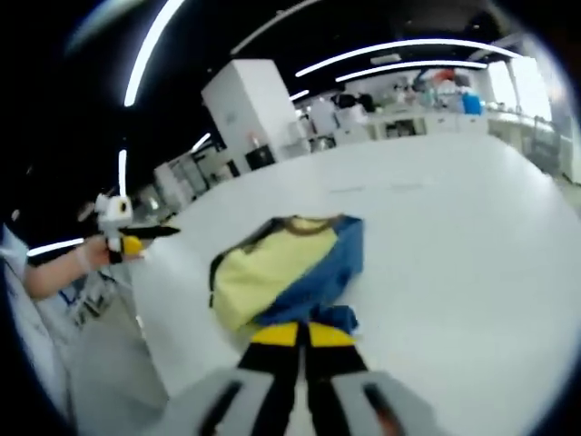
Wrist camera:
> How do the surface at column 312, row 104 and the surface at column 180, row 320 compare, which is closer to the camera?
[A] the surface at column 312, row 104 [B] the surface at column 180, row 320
[B] the surface at column 180, row 320
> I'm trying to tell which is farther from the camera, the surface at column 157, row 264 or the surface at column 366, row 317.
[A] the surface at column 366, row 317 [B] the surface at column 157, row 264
[B] the surface at column 157, row 264
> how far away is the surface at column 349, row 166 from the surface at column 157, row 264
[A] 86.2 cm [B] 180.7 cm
[A] 86.2 cm
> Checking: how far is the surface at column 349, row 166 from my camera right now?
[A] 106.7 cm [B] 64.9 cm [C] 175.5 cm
[B] 64.9 cm
